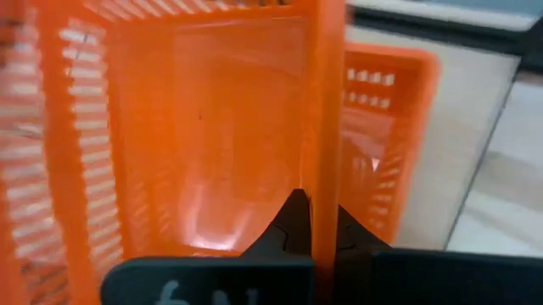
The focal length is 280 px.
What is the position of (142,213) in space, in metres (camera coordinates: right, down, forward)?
(-0.085, 0.038, 0.175)

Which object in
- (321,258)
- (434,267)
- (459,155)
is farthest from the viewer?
(459,155)

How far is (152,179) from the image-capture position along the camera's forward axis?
0.563 feet

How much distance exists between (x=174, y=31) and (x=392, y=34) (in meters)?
0.151

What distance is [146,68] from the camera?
16.1cm

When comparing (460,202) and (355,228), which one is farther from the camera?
(460,202)

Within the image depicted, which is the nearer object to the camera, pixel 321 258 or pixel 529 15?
pixel 321 258

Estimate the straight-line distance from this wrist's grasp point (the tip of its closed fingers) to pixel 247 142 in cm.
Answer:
6.2

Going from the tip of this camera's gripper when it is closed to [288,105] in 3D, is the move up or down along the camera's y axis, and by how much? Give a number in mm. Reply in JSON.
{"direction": "up", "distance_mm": 45}

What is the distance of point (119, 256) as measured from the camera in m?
0.170

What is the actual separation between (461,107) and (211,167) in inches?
6.40

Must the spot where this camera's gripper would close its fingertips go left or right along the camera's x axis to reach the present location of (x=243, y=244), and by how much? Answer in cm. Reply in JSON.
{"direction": "left", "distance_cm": 3.0}

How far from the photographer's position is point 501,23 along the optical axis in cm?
18.5

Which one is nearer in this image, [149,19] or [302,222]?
[302,222]

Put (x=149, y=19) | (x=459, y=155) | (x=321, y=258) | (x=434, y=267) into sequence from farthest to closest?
(x=459, y=155) > (x=149, y=19) > (x=321, y=258) > (x=434, y=267)

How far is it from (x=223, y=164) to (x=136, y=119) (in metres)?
0.061

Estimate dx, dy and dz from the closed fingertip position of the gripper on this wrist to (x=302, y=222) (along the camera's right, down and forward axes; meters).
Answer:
(-0.003, 0.000, -0.034)

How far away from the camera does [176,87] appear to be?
160 millimetres

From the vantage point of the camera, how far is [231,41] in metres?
0.147

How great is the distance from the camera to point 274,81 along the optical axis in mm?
149

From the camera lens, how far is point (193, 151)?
16.5 centimetres

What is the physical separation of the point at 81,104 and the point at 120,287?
151 millimetres

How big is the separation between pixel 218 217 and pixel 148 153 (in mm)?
58

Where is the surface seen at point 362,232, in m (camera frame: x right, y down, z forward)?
(0.022, 0.020, 0.070)

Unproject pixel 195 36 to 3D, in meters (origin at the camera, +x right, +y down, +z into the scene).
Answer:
(-0.044, -0.065, 0.151)

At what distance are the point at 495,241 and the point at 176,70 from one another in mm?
239

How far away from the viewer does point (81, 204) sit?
151mm
